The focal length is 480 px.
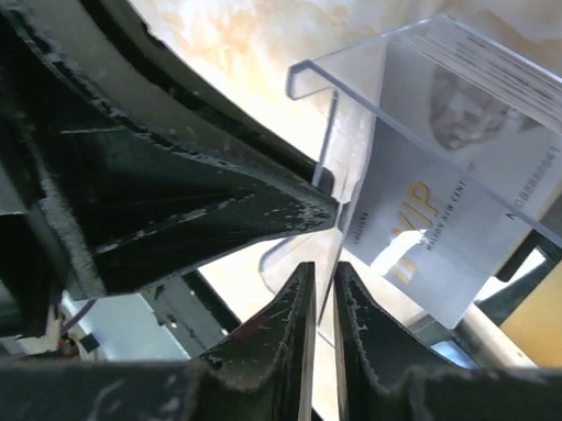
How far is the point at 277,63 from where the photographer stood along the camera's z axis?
211 mm

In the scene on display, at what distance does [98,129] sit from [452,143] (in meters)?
0.088

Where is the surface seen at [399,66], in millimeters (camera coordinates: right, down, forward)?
(33, -40, 128)

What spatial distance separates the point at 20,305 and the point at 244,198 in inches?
2.54

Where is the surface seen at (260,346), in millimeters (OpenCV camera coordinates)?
(-3, 23, 83)

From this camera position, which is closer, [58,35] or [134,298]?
[58,35]

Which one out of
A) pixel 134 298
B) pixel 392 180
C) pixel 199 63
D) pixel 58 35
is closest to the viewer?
pixel 58 35

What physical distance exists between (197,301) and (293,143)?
0.799 ft

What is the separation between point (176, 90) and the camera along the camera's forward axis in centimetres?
13.2

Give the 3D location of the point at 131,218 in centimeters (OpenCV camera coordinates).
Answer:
(-4.2, 0.2, 14.1)

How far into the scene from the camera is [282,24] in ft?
0.649

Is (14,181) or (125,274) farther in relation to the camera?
(125,274)

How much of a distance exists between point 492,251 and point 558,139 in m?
0.039

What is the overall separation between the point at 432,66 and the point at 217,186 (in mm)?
70

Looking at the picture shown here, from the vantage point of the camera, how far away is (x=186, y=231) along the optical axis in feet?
0.507

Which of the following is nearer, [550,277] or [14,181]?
[14,181]

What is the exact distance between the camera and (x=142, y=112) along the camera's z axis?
0.111 metres

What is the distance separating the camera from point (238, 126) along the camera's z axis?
0.145 metres

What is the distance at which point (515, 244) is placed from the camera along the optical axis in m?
0.127

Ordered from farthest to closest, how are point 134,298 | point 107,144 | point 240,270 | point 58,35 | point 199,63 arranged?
point 134,298
point 240,270
point 199,63
point 107,144
point 58,35

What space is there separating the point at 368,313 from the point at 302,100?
0.132m

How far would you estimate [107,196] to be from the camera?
0.455 feet

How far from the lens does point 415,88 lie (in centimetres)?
12.7
